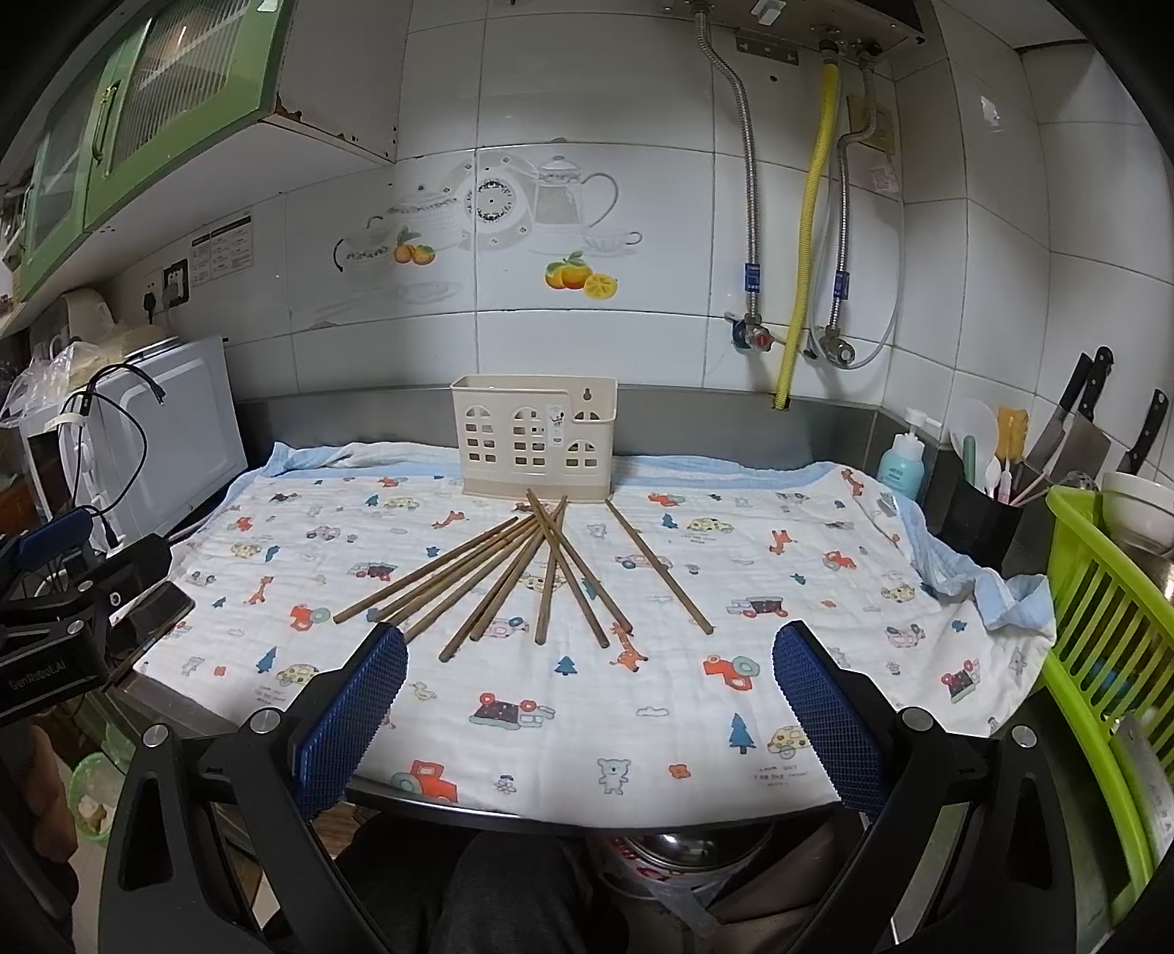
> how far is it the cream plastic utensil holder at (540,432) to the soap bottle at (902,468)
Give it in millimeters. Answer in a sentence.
The distance from the cream plastic utensil holder at (540,432) to the soap bottle at (902,468) is 478 mm.
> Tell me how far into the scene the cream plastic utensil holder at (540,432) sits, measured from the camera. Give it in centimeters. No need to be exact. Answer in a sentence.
Looking through the camera, the cream plastic utensil holder at (540,432) is about 52 cm away.
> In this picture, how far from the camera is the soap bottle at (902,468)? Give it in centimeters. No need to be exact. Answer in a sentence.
The distance between the lens and the soap bottle at (902,468) is 50 cm.
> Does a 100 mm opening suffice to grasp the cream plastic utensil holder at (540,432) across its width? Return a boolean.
false
